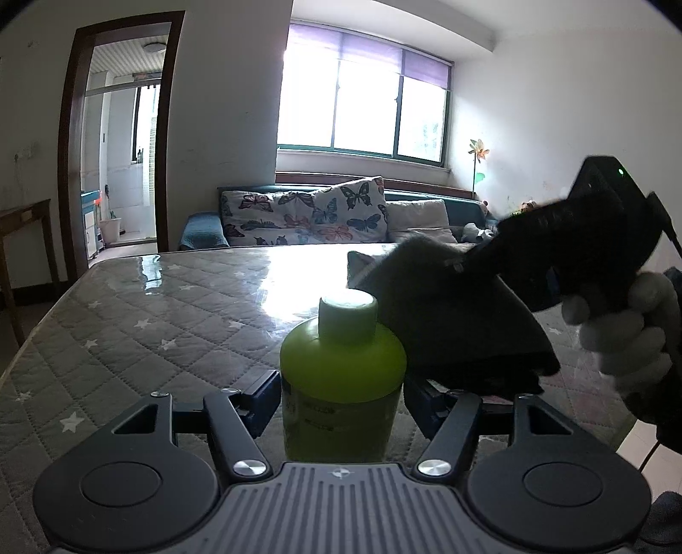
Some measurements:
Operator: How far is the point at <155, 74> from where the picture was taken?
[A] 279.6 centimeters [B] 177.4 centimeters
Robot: A
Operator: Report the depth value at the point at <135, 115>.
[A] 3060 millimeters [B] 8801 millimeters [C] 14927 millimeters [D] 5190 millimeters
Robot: A
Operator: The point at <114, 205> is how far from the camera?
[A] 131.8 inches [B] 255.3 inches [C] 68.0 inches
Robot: A
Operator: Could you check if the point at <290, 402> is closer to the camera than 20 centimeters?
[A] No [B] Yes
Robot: B
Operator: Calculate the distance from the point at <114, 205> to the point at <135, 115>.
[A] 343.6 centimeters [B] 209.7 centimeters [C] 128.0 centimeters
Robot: C
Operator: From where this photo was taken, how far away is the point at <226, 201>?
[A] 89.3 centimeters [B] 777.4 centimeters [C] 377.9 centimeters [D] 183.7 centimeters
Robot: D
